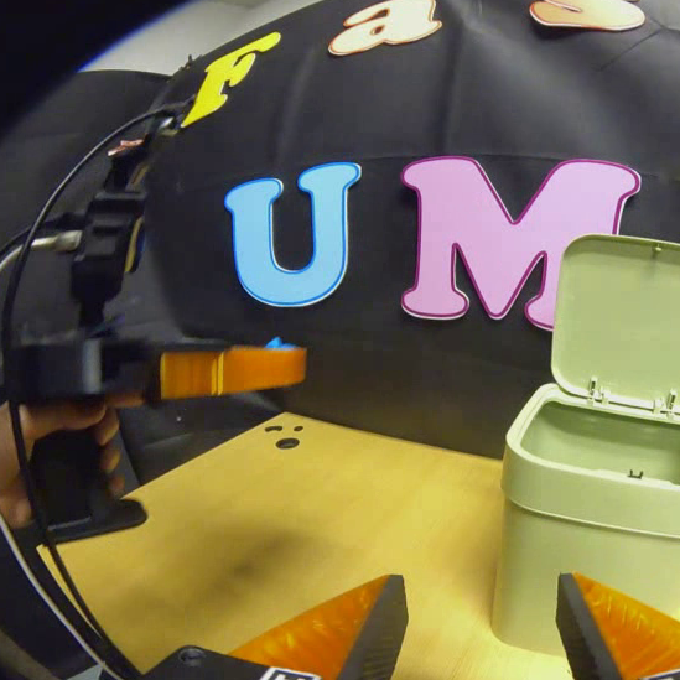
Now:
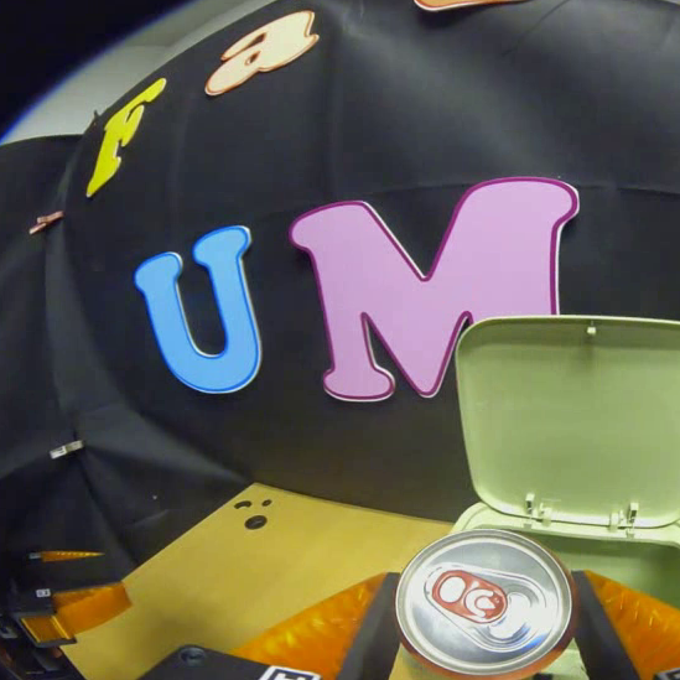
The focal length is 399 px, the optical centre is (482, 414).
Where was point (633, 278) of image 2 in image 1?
hidden
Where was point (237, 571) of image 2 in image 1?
[265, 484]
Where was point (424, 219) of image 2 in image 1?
[518, 180]
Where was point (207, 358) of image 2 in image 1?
[285, 273]
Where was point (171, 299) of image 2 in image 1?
[262, 218]
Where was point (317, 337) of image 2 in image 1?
[402, 262]
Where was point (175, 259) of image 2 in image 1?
[275, 184]
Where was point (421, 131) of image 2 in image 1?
[528, 115]
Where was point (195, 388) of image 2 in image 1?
[262, 301]
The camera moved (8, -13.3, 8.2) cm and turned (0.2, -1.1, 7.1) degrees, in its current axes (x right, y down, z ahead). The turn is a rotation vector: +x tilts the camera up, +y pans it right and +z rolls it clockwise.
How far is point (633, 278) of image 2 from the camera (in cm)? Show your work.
Same point in image 1: hidden, so can't triangulate
Estimated depth ~ 36.8 cm
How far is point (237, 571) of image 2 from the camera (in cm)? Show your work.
Same point in image 1: (265, 484)
Lens distortion: too large to triangulate
Estimated depth ~ 55.6 cm
